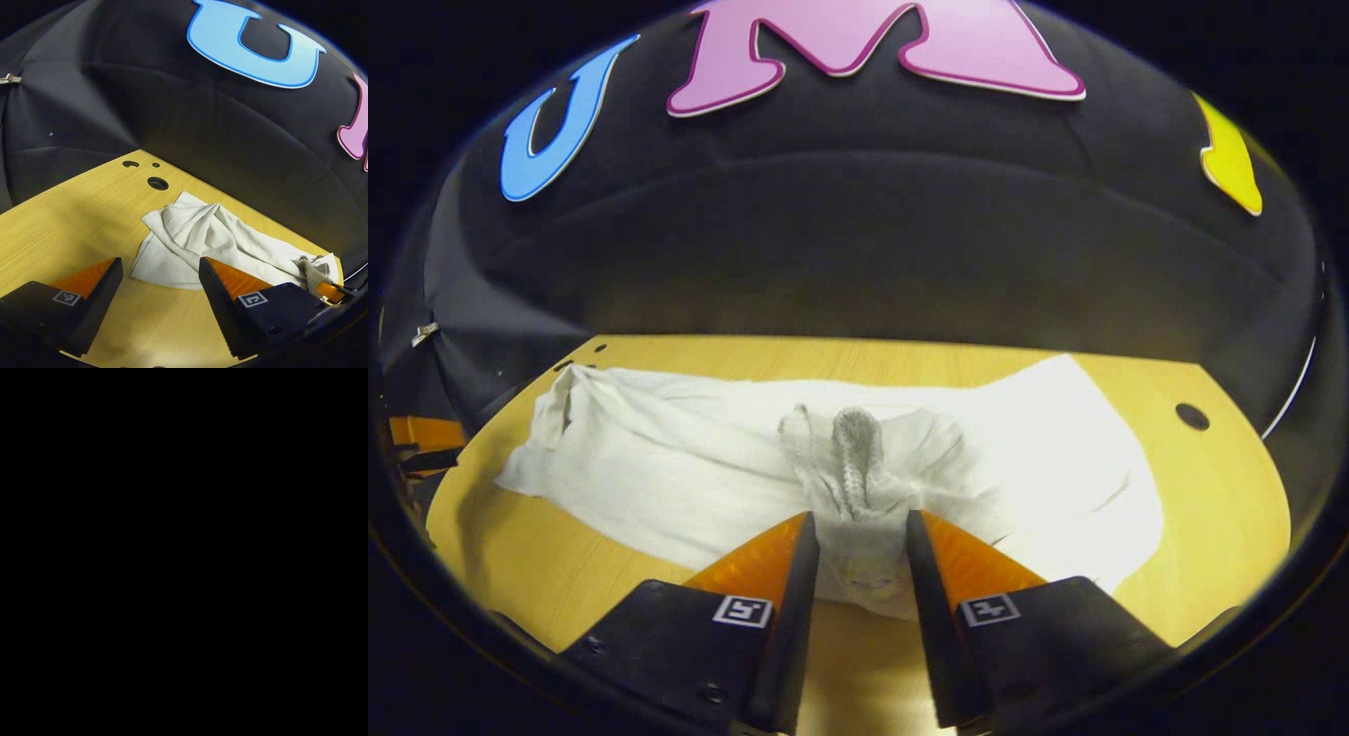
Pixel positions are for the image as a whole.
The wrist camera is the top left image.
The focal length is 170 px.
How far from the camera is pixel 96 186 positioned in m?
0.289

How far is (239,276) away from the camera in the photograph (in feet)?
0.322

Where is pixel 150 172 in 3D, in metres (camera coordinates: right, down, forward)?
(-0.086, -0.034, 0.416)

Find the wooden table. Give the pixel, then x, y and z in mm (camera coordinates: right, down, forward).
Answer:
(51, 224), at (-192, 68, 174)

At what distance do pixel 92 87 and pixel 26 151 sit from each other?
0.297 m

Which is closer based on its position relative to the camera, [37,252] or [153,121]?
[37,252]

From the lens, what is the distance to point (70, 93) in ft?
1.011

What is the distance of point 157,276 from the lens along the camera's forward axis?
0.187 metres

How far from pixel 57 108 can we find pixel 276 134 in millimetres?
566

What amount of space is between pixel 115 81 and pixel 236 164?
16.15 inches

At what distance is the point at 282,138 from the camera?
30.1cm

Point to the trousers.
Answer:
[202, 235]

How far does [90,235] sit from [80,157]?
14.08 inches

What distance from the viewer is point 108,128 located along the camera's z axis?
0.426 m

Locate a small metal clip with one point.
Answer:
[7,79]

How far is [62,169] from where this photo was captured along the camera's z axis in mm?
422

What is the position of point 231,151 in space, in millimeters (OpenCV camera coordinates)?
(118, -90, 380)

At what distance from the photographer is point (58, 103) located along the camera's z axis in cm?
30.4

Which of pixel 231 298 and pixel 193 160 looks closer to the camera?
pixel 231 298

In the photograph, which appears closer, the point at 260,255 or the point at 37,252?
the point at 37,252
